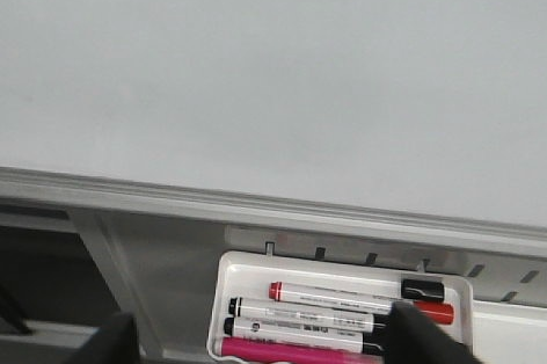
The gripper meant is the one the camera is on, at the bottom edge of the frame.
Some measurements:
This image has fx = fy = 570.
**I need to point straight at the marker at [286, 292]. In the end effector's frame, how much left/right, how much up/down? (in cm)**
right 2.1, down 15.8

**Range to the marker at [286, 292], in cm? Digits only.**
44.5

